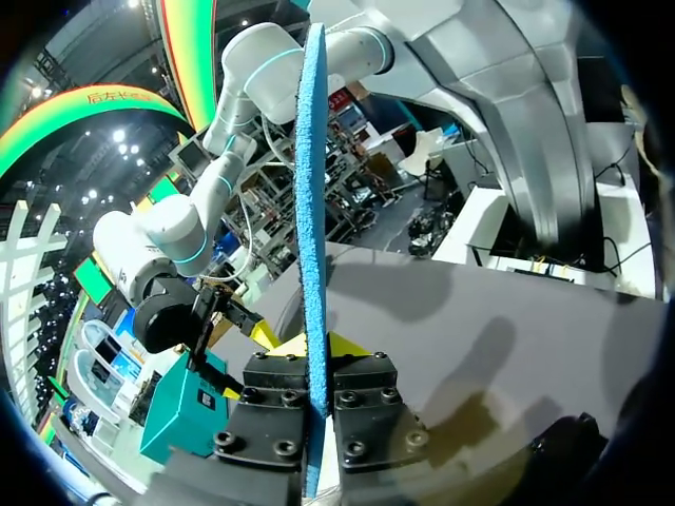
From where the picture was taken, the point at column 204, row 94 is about 3830 millimeters away.
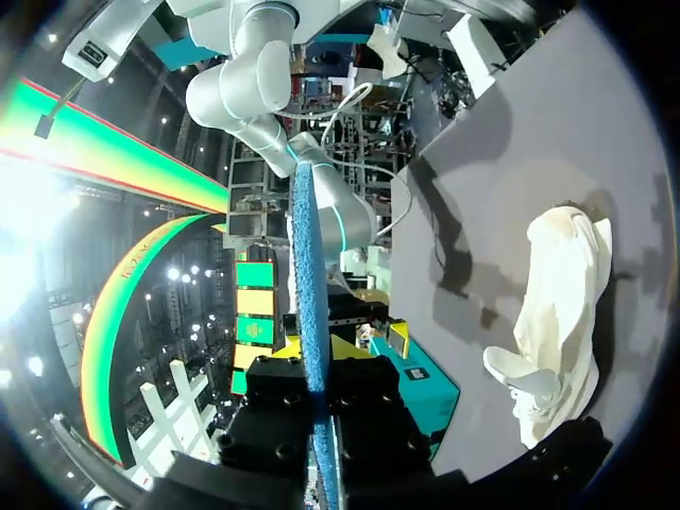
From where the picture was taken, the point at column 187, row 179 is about 4543 millimeters away.
